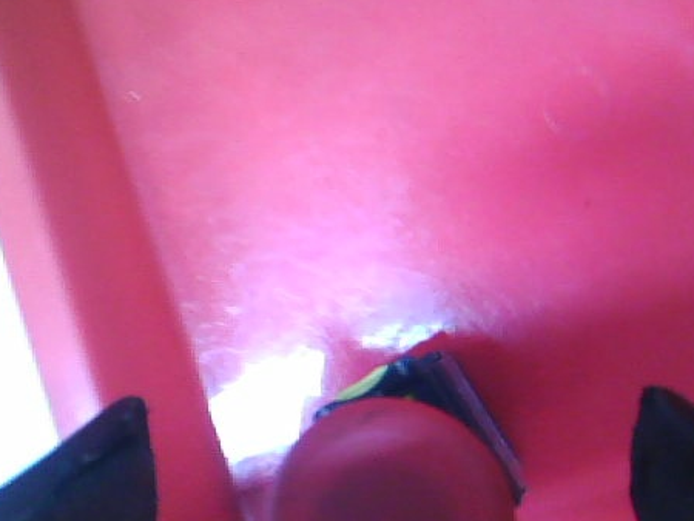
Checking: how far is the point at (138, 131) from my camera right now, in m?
0.21 meters.
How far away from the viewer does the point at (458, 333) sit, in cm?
19 centimeters.
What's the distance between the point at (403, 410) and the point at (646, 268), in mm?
94 millimeters.
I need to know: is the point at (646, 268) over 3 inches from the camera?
Yes.
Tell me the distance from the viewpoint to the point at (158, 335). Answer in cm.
19 centimeters.
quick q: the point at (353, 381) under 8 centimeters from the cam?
No.
